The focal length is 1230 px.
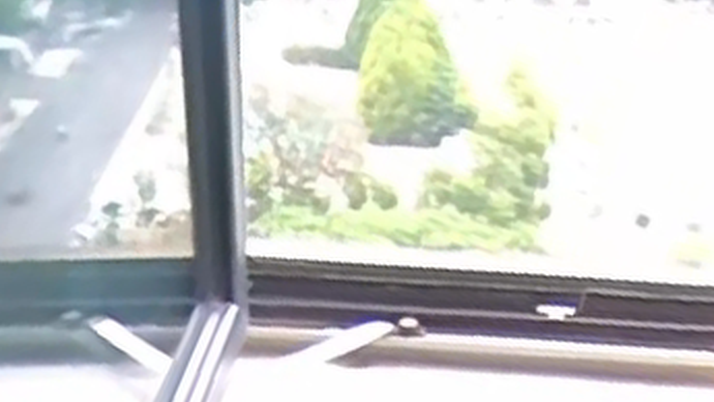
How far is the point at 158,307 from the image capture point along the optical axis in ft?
3.232

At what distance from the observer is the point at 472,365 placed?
952mm

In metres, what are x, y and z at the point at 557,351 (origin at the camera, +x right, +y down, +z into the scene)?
(0.155, 0.116, 0.942)

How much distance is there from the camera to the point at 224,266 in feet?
2.897

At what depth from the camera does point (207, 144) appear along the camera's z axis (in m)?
0.837

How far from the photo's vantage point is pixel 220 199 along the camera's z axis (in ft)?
2.820

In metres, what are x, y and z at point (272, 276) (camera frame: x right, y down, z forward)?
(-0.069, 0.062, 1.020)

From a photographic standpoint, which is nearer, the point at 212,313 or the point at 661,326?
the point at 212,313

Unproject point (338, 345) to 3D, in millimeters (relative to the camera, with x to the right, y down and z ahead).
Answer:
(-15, 113, 971)

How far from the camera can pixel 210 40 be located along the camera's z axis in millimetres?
789

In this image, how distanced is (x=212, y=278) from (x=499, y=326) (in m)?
0.235

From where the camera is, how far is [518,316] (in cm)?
97.7

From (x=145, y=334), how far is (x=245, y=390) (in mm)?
89

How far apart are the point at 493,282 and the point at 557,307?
0.058 metres

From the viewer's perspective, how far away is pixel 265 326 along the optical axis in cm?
98.4

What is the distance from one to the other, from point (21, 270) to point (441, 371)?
1.193ft

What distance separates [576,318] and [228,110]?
0.341m

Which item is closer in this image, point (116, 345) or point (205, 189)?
point (205, 189)

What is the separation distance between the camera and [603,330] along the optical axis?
962mm

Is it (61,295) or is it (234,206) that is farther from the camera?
(61,295)

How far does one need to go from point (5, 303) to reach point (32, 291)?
2.3 centimetres
